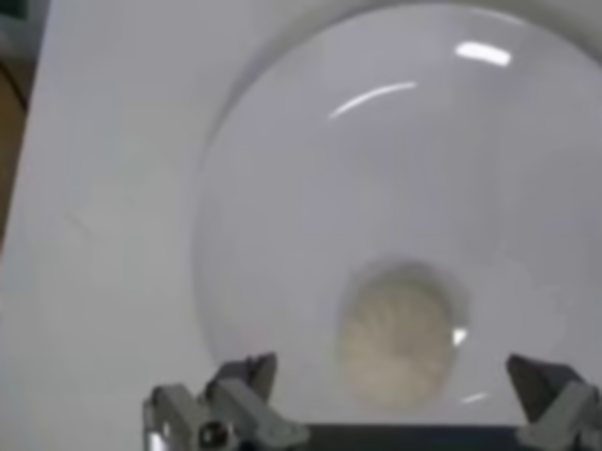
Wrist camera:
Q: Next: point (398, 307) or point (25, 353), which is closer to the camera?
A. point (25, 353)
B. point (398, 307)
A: B
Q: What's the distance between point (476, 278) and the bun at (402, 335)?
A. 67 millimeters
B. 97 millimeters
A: A
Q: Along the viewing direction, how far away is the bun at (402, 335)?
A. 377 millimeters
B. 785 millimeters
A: A
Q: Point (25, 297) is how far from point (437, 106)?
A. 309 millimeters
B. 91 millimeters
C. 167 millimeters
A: A
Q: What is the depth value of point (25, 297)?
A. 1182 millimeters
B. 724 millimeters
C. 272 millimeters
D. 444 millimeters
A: D
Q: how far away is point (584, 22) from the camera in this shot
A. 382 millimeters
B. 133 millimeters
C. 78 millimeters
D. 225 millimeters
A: A
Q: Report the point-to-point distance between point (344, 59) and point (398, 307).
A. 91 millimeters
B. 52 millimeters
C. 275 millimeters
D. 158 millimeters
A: D
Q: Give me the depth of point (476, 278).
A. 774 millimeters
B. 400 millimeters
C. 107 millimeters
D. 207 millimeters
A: B
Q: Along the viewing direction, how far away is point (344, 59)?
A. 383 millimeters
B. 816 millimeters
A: A
